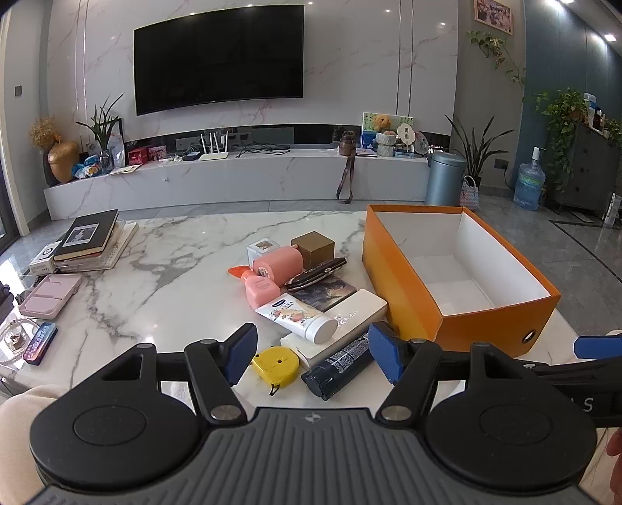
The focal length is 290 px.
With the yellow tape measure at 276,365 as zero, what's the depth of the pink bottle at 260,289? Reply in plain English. It's 0.092 meters farther away.
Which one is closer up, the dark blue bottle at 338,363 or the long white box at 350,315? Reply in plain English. It looks like the dark blue bottle is nearer.
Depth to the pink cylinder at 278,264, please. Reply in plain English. Depth: 0.478 meters.
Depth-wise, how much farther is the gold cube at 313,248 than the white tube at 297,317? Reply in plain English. About 0.148 meters.
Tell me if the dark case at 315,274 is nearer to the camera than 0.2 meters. no
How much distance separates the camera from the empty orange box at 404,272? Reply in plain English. It's roughly 0.367 meters from the lens.
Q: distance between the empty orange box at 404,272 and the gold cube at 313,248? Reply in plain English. It's about 0.197 meters.
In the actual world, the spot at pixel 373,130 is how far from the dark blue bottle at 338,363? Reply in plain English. Around 1.930 meters.
